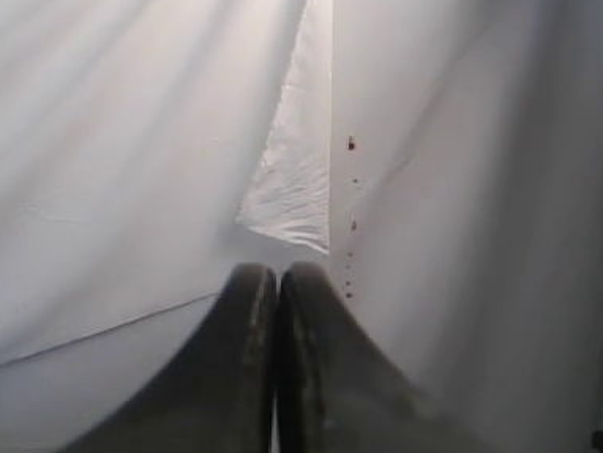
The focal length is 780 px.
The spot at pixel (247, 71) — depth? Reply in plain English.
From the lens, the spot at pixel (247, 71) is about 1.22 m away.
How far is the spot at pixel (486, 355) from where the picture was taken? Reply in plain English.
The spot at pixel (486, 355) lies at roughly 1.32 m from the camera.
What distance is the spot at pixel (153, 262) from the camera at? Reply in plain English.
Seen from the camera, the spot at pixel (153, 262) lies at a depth of 1.27 m.
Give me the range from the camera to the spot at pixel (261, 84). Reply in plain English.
The spot at pixel (261, 84) has a depth from the camera of 1.22 m.
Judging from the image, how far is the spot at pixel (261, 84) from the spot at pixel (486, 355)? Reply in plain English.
The estimated distance from the spot at pixel (486, 355) to the spot at pixel (261, 84) is 0.57 m.
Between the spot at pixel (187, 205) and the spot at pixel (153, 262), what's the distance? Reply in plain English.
The spot at pixel (153, 262) lies at a distance from the spot at pixel (187, 205) of about 0.11 m.
